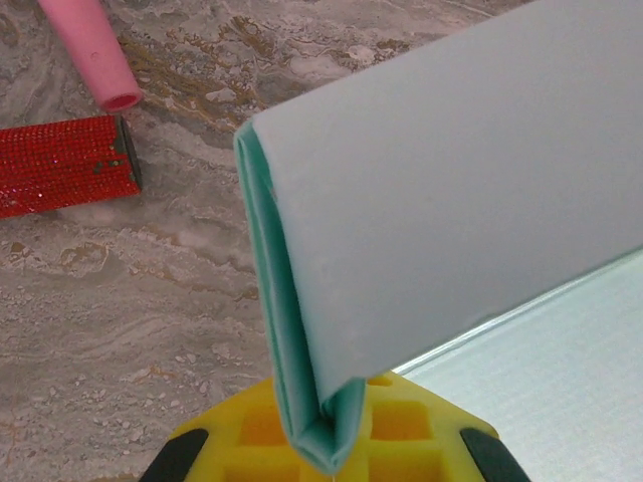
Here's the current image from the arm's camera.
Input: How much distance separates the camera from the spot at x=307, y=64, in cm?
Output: 24.1 centimetres from the camera.
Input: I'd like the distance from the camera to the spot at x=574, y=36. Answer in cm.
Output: Approximately 5.7 centimetres.
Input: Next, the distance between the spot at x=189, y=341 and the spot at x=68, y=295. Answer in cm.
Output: About 6.4 centimetres, straight-line.
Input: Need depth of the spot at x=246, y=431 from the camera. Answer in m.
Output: That's 0.064 metres.
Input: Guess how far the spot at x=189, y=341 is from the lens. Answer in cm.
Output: About 20.9 centimetres.
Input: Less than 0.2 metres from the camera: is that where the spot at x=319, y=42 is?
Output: No
